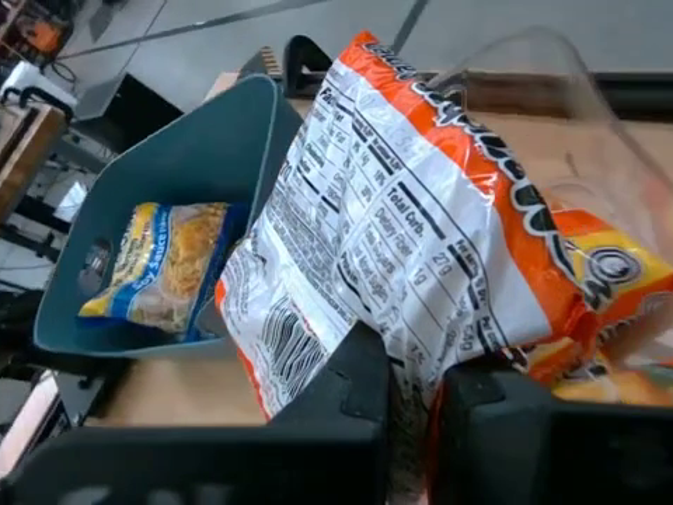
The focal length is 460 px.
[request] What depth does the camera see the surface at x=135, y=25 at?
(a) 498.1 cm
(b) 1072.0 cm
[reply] a
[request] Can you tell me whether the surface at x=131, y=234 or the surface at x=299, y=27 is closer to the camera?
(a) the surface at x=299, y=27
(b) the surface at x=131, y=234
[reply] b
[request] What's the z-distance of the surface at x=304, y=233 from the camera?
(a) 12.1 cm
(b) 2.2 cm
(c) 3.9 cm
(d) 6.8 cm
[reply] a
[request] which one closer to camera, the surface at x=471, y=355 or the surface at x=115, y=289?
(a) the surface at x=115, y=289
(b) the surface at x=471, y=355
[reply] b
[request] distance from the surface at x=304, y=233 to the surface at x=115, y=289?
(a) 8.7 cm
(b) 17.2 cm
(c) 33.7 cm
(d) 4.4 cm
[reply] c
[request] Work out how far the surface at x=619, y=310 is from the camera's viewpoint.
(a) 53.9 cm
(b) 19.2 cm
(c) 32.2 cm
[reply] b
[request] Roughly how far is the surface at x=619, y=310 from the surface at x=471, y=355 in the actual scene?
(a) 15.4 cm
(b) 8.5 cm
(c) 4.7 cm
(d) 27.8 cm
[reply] a
